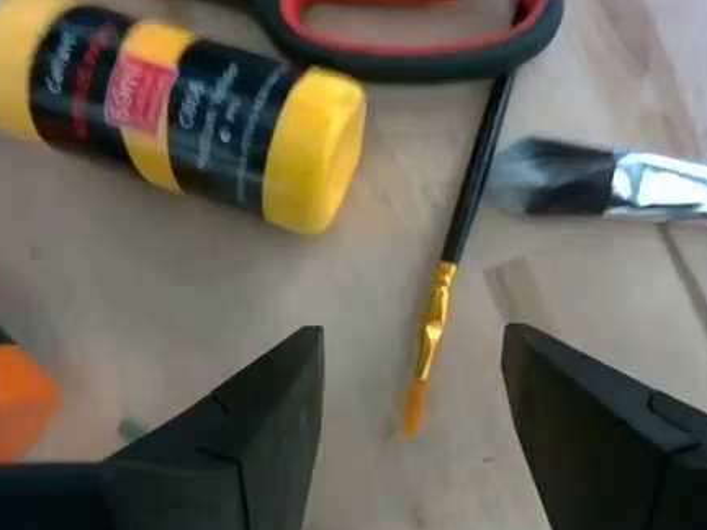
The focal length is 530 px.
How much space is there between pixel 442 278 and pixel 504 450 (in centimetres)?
4.1

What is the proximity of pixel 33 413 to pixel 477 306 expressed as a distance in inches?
3.87

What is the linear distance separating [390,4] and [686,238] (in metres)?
0.094

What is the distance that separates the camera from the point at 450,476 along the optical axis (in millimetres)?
120

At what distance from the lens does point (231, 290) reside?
0.129 metres

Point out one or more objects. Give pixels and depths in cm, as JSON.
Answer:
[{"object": "yellow paint tube", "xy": [133, 94], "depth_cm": 10.5}, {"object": "gold-orange ferrule", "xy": [429, 326], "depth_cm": 12.3}]

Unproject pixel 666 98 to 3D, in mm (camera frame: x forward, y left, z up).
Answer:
(130, -78, 42)

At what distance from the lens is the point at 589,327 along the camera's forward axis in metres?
0.123

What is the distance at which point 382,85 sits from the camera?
0.439 feet

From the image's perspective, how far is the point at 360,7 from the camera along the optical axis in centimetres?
13.7

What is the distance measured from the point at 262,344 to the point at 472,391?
0.050 metres

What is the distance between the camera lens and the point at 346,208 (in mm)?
130

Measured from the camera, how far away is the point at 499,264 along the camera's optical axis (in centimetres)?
12.6

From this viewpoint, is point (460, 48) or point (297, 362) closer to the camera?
point (297, 362)

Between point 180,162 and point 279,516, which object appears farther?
point 180,162

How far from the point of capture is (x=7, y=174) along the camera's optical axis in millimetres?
136

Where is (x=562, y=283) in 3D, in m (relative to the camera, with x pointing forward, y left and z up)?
(0.125, -0.049, -0.004)

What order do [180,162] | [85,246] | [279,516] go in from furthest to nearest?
[85,246] > [180,162] > [279,516]
